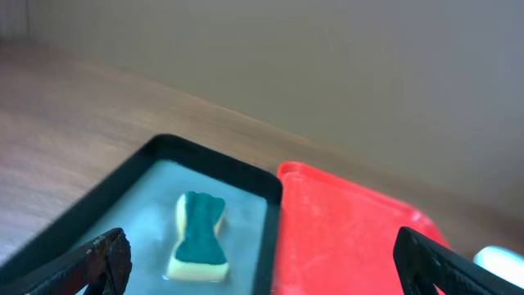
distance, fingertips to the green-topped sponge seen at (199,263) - 17.0 centimeters
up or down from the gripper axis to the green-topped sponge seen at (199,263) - down
